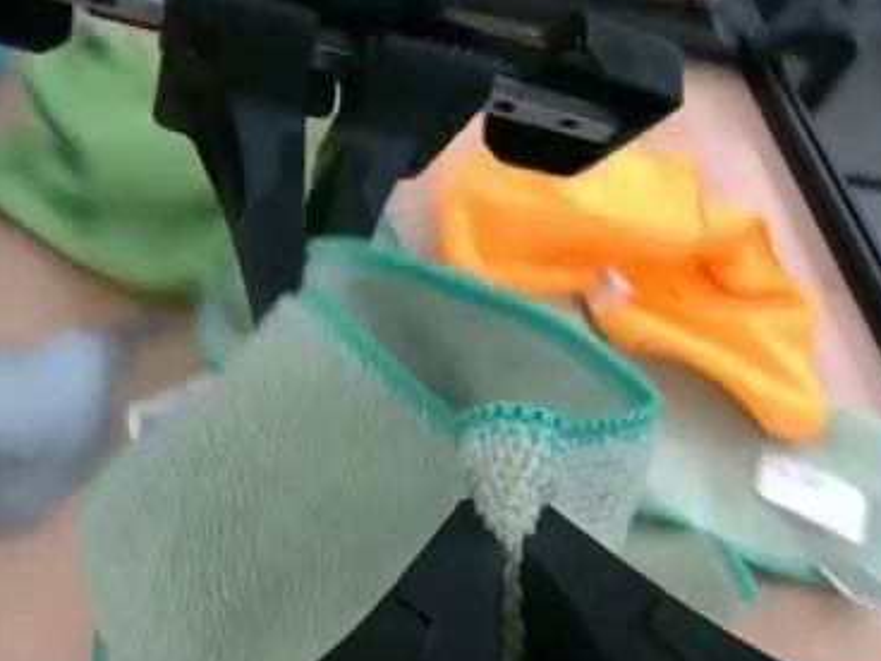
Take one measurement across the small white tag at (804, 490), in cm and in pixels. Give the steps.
Actual size: about 5.6 cm
Endpoints: (756, 468), (864, 519)
Size in pixels = sqrt((864 - 756)^2 + (519 - 468)^2) = 119 px
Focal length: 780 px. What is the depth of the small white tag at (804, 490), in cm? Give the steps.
Depth = focal length * actual size / size in pixels = 780 * 5.6 / 119 = 36.7 cm
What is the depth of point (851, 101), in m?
2.478
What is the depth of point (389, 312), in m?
0.163
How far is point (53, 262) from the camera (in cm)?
34.5
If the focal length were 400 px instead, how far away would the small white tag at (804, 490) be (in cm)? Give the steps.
Depth = focal length * actual size / size in pixels = 400 * 5.6 / 119 = 18.8 cm
